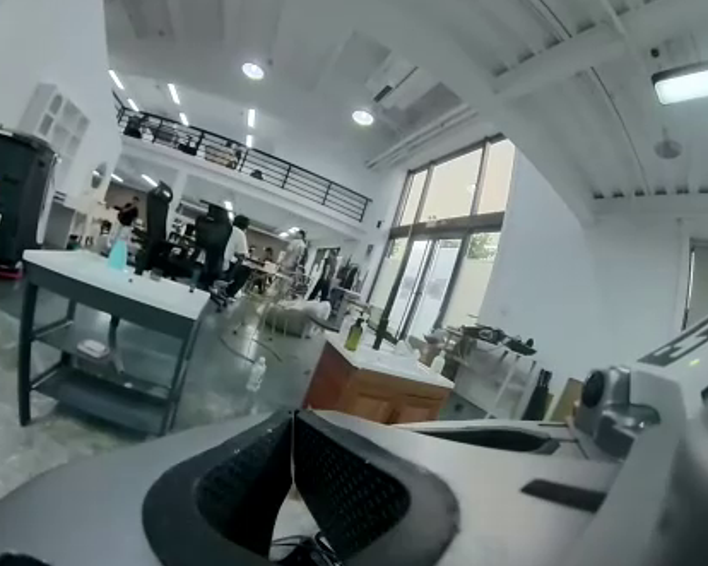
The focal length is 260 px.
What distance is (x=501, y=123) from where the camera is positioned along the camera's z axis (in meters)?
1.832

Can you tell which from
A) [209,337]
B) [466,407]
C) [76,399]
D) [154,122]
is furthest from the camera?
[154,122]

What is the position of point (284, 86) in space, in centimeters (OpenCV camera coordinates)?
(-155.7, -518.8, 563.9)

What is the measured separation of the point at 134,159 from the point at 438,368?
793.8 cm

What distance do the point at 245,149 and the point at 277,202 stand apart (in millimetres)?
1832

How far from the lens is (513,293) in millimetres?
3271

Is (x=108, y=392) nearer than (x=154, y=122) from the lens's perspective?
Yes

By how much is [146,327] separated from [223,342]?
127.6 cm

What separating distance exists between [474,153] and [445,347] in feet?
13.382

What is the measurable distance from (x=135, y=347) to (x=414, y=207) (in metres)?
6.443

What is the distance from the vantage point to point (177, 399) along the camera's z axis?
1.055 metres

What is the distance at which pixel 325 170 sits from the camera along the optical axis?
7.217 metres

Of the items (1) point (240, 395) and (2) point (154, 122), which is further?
(2) point (154, 122)

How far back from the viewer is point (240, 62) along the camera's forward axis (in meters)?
4.870

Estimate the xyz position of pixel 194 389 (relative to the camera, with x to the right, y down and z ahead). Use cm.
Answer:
(-80.8, 56.7, 111.3)

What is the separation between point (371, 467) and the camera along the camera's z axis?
6.5 cm

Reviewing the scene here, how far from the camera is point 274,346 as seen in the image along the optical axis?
7.689ft

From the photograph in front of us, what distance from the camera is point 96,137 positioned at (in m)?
2.452

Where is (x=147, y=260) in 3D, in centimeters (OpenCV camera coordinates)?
(-170.6, -19.6, 171.8)

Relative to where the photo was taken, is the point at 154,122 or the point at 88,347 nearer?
the point at 88,347

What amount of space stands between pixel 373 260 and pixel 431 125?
3458mm

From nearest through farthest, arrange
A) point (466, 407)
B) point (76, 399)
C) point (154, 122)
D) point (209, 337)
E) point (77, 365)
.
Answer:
point (76, 399), point (77, 365), point (209, 337), point (466, 407), point (154, 122)

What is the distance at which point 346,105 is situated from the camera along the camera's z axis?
6.101 meters
